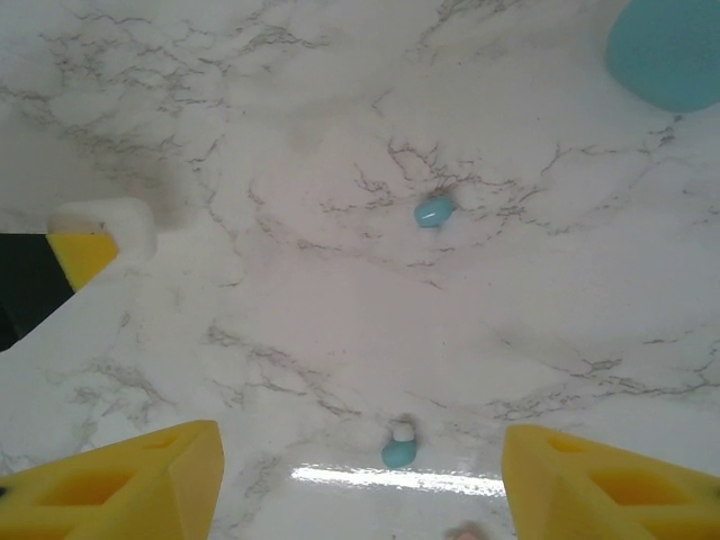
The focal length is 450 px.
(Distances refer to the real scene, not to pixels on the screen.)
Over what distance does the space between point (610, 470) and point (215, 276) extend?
11.21 inches

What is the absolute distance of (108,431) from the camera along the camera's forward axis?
1.178 feet

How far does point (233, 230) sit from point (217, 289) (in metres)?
0.044

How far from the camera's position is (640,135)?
0.219 meters

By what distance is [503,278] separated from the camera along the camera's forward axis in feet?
0.803

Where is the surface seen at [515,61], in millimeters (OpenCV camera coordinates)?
(84, -115, 238)

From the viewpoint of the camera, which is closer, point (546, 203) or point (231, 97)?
point (546, 203)

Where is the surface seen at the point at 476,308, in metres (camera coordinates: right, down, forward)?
(0.066, 0.020, 0.251)

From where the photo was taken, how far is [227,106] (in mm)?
305

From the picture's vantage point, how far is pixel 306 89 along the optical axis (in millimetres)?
283

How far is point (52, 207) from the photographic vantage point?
0.373 meters

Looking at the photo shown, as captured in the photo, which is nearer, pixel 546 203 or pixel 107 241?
pixel 546 203

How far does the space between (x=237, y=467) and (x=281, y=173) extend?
0.682 feet

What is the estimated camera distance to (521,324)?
0.795 ft

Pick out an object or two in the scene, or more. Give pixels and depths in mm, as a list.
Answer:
- white case (107,219): 275 mm
- teal case (675,46): 192 mm

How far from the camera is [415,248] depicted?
10.31 inches

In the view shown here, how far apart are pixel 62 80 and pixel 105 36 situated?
0.184 feet

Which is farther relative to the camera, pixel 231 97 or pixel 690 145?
pixel 231 97
